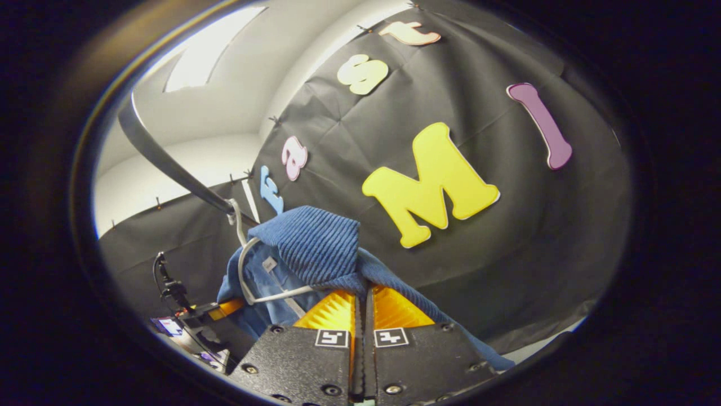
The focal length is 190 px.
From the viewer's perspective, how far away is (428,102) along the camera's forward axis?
17.64 inches

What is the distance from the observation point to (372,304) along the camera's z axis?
9.9 cm

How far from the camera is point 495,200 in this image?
396 millimetres

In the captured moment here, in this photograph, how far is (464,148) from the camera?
1.380 ft

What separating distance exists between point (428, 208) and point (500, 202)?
219mm

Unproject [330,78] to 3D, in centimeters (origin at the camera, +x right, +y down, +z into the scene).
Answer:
(-14.9, -69.6, 64.2)

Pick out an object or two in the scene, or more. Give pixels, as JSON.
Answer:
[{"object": "hanger", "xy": [242, 269]}]

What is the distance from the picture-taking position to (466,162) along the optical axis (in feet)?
1.387

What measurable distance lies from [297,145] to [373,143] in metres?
0.448

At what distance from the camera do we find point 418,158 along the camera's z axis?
0.496m

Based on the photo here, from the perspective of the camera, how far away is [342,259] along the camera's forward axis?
5.26 inches

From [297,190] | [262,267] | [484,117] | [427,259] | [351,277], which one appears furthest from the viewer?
[297,190]

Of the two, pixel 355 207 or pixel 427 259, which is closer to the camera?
pixel 427 259

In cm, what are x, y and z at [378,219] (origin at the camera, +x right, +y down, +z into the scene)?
(5.6, 4.7, 61.1)

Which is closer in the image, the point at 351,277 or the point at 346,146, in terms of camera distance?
the point at 351,277

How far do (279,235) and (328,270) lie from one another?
0.056 meters

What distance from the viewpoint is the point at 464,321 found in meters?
0.469

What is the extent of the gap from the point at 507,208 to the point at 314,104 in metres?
0.930
